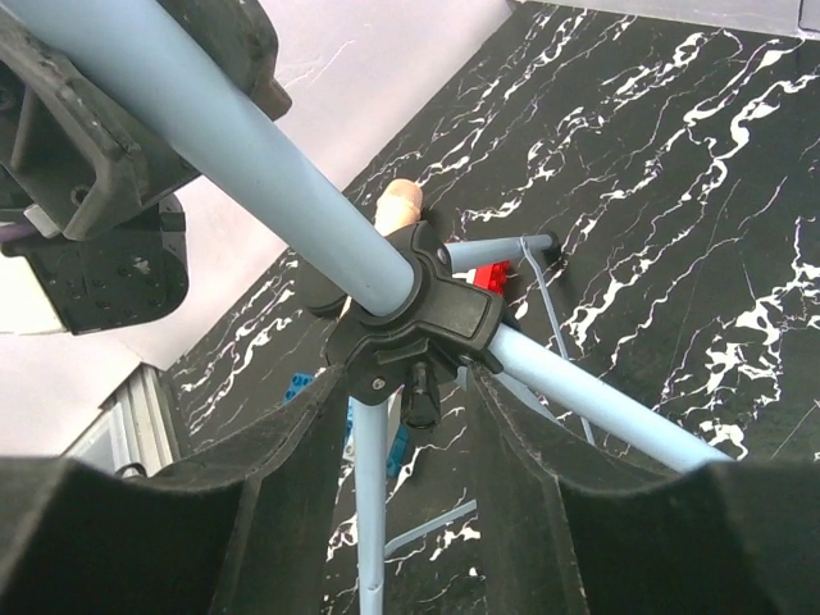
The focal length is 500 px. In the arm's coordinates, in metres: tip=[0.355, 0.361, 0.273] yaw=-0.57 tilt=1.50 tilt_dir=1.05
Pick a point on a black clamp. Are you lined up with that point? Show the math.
Black clamp: pixel (414, 346)
Where the gripper would land if it went straight down: (405, 379)
Error right in the image: about 0.005 m
Error up in the image: about 0.007 m
Image right, in the arm's axes = (cos(yaw), sin(yaw)) = (cos(-0.57), sin(-0.57)) = (0.842, -0.540)
Image up, in the arm's axes = (-sin(yaw), cos(yaw)) = (0.540, 0.842)
Move = error right * image right + error up * image up = 0.005 * (0.842, -0.540) + 0.007 * (0.540, 0.842) = (0.008, 0.003) m
Goal = tip + move = (0.355, 0.361) + (0.008, 0.003) = (0.363, 0.364) m
Distance to move = sqrt(0.008^2 + 0.003^2) = 0.009 m
Lined up (within 0.02 m)? 0.009 < 0.02, so yes
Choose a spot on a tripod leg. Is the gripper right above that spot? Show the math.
Tripod leg: pixel (368, 417)
Where the gripper would land if it went straight down: (405, 379)
Error right in the image: about -0.031 m
Error up in the image: about 0.004 m
Image right, in the arm's axes = (cos(yaw), sin(yaw)) = (cos(-0.57), sin(-0.57)) = (0.842, -0.540)
Image up, in the arm's axes = (-sin(yaw), cos(yaw)) = (0.540, 0.842)
Move = error right * image right + error up * image up = -0.031 * (0.842, -0.540) + 0.004 * (0.540, 0.842) = (-0.024, 0.020) m
Goal = tip + move = (0.355, 0.361) + (-0.024, 0.020) = (0.331, 0.381) m
Distance to move = sqrt((-0.024)^2 + 0.020^2) = 0.031 m
Lined up (within 0.02 m)? 0.031 >= 0.02, so no
